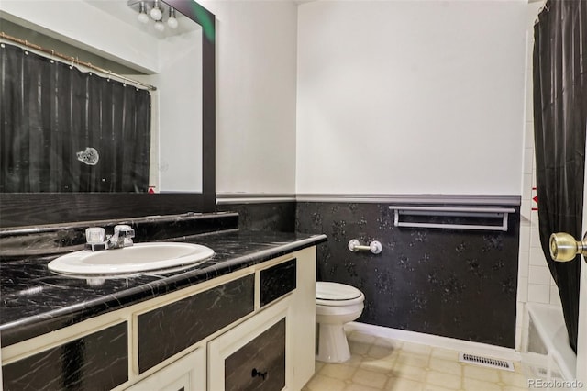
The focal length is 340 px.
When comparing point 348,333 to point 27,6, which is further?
point 348,333

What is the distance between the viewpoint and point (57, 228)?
110 cm

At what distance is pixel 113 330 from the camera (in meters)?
0.70

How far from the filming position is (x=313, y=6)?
2482 millimetres

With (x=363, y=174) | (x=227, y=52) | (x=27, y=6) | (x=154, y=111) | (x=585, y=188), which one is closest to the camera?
(x=585, y=188)

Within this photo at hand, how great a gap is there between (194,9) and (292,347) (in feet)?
5.40

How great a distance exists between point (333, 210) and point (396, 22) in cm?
132

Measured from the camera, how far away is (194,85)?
171 cm

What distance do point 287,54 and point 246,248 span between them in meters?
1.69

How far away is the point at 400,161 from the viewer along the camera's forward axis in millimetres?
2227

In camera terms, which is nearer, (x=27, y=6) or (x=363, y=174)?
(x=27, y=6)

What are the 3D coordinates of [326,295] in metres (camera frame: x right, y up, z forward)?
(0.19, -0.58, 1.98)

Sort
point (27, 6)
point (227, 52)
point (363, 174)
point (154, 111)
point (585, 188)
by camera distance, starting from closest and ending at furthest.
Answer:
point (585, 188) → point (27, 6) → point (154, 111) → point (227, 52) → point (363, 174)

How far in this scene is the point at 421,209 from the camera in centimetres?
213

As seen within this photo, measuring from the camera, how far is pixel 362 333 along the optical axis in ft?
7.70

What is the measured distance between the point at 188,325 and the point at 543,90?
1792 mm

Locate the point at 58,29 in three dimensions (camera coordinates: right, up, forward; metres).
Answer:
(-0.82, 0.57, 1.18)

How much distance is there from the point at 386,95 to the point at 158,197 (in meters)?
1.58

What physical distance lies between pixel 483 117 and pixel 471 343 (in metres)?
1.37

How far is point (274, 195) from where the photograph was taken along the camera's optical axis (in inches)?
90.4

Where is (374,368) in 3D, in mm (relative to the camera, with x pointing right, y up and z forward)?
(456, -971, 1904)

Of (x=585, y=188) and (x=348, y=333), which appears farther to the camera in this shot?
(x=348, y=333)

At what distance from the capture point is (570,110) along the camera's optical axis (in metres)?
1.21
